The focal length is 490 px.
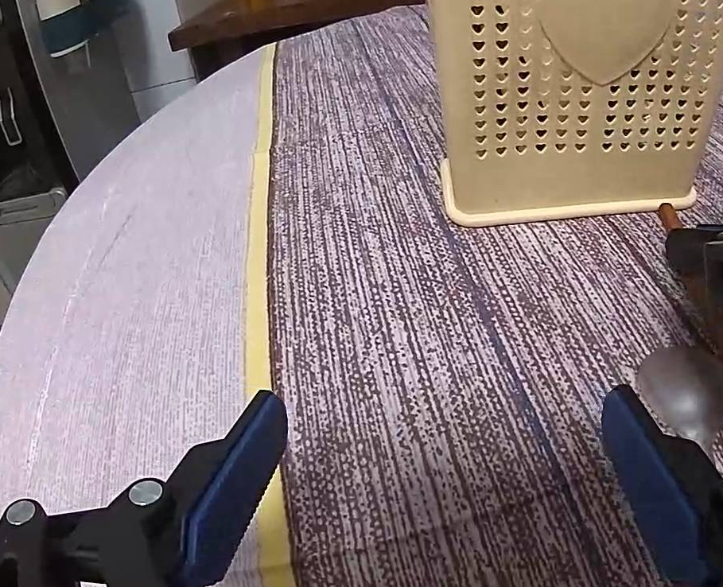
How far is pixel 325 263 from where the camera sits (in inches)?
8.84

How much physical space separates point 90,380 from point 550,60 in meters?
0.241

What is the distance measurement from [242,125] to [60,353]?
213 millimetres

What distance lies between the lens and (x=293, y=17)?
69.8 centimetres

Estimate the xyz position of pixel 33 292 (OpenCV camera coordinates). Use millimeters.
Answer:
(-210, 3, 259)

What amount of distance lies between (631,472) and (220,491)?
3.25 inches

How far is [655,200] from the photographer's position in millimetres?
207

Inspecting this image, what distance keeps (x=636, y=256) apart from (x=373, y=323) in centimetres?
11.9

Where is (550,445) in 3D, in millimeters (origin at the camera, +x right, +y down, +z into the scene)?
(59, 50, 144)

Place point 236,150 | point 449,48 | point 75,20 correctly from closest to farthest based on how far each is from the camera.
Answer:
point 449,48 → point 236,150 → point 75,20

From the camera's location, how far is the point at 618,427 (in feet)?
0.316

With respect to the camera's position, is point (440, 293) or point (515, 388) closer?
point (515, 388)

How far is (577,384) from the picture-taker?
157mm

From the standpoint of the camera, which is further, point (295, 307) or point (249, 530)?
point (295, 307)

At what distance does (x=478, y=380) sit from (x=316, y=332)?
0.068 meters

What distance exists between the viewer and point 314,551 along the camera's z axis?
135 millimetres

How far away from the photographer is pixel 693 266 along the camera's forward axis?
15.8 cm

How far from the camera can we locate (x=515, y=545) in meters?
0.124

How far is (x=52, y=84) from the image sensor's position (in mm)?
655

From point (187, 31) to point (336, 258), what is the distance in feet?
2.400

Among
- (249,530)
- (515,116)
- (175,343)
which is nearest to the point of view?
(249,530)

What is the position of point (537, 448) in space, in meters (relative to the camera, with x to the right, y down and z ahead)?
(0.055, 0.051, 0.144)
